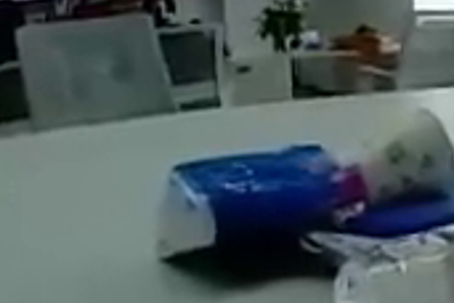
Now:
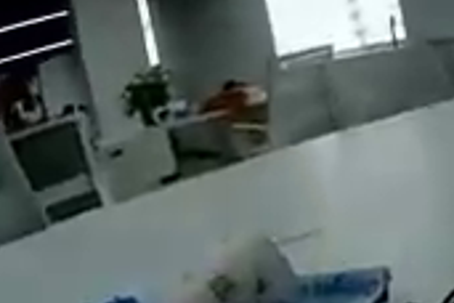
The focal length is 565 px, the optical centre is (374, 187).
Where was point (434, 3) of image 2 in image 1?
out of view
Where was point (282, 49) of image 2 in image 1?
[421, 5]
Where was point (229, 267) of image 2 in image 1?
[404, 138]
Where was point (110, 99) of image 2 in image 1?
[242, 20]
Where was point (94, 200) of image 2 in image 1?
[218, 105]
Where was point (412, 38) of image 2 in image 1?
out of view
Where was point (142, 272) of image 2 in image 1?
hidden
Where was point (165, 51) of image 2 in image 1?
out of view
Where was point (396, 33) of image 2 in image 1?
out of view
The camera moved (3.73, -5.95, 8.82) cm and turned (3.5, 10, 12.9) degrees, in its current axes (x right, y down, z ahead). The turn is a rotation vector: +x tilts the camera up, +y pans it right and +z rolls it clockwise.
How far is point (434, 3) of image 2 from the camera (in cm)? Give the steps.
Match in image 1: out of view, so can't triangulate
Depth by eye ≈ 320.4 cm
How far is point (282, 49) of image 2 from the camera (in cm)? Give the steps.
Match in image 1: (421, 5)
Lens distortion: too large to triangulate
Depth by eye ≈ 499.8 cm
